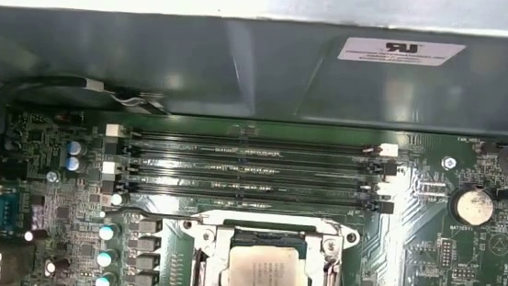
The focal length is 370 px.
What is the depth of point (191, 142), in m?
0.212
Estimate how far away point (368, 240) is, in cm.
20.9
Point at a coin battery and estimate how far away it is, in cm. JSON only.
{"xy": [472, 204], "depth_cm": 20.2}
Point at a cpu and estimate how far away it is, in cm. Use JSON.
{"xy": [265, 275], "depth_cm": 20.2}
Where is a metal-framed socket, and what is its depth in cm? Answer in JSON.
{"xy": [200, 277], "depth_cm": 20.6}
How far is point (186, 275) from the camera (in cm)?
21.3
